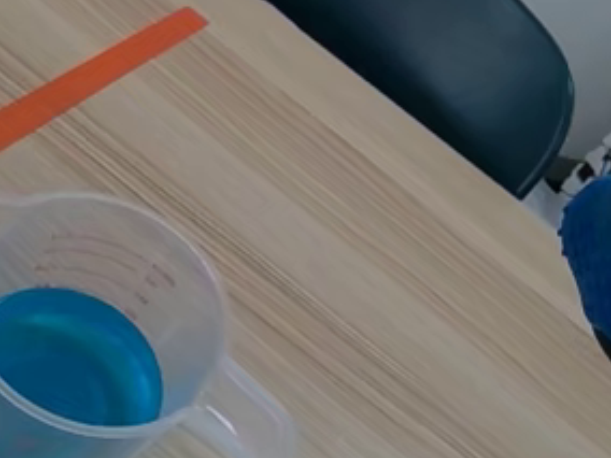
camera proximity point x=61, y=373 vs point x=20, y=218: point x=20, y=218
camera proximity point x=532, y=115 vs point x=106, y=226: point x=106, y=226
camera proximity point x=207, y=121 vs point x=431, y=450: point x=431, y=450
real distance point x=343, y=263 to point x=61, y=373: 18.4 cm
